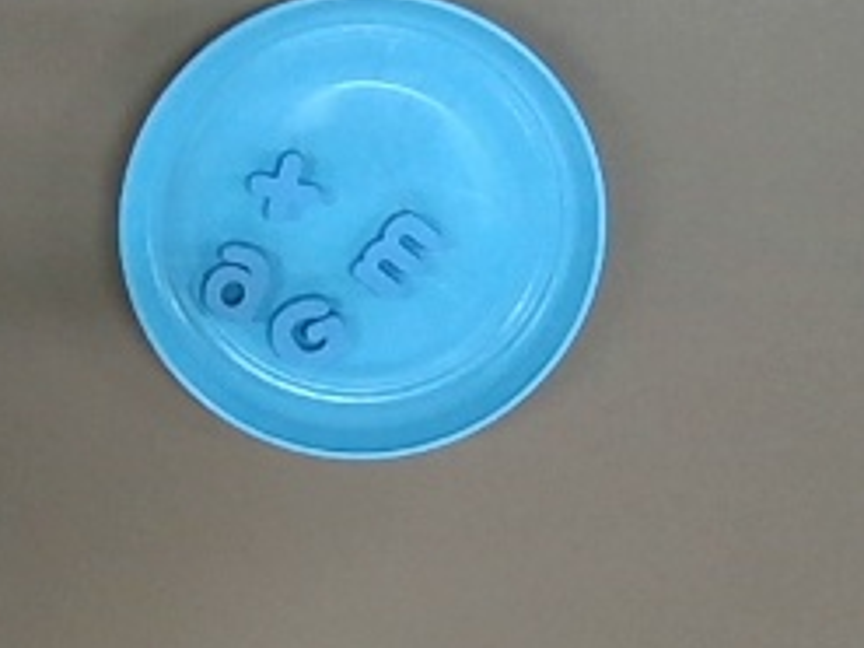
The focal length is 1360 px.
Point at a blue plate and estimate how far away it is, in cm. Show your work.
Pixel: (365, 183)
Edges: (120, 224), (603, 224)
Size in the image = 603 - 120 = 483 px
Physical size ≈ 19.6 cm
Distance from the camera = focal length · physical size / size in the image = 1360 · 19.6 / 483 = 55.2 cm
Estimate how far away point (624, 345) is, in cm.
59.3
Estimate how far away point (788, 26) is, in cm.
55.5
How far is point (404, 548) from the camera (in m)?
0.618
